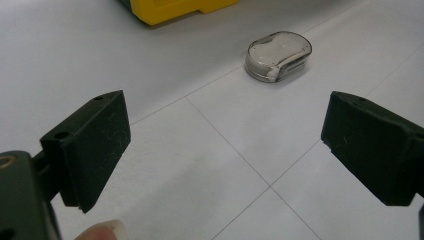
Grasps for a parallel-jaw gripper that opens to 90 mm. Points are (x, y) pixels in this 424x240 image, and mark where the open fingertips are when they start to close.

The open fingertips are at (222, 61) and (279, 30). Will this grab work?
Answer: No

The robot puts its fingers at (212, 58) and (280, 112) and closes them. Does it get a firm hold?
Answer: No

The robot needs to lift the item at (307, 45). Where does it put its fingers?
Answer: [[245, 40], [311, 85]]

